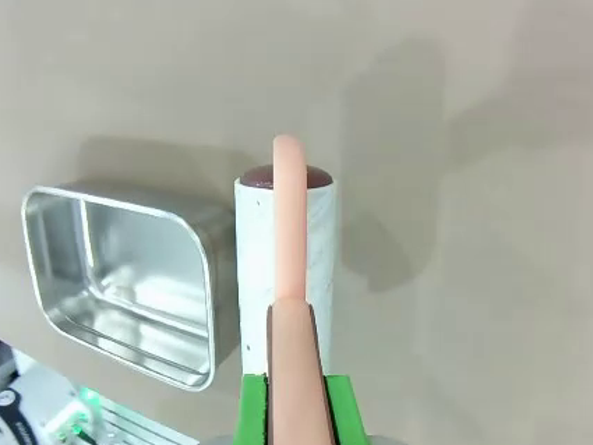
distance camera the surface at <112, 440>
(in inches)
about 30.5in
Which object has the greater depth, the surface at <507, 435> or the surface at <18, 56>?
the surface at <18, 56>
Which of the surface at <383, 207> and the surface at <23, 279> is at the greater distance from the camera?
the surface at <23, 279>
Estimate the real-world distance between the surface at <507, 435> and the surface at <127, 197>. (in inches)
about 11.6in
What's the 3D distance the surface at <18, 56> to the surface at <23, 279> (inches)?
about 9.3in
